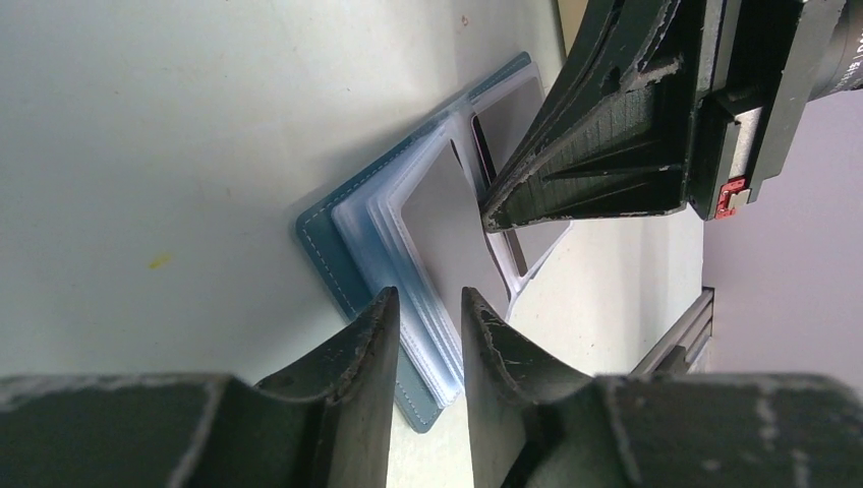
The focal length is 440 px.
Input: How far in the gripper's pointing direction does the grey card at (442,208) lie beyond the fingertips? (Unit: millimetres) Roughly is fine.
Output: about 32 mm
Input: L/R offset to the grey card at (442,208) from the tips? (Unit: millimetres) Roughly is fine.
Output: right 5 mm
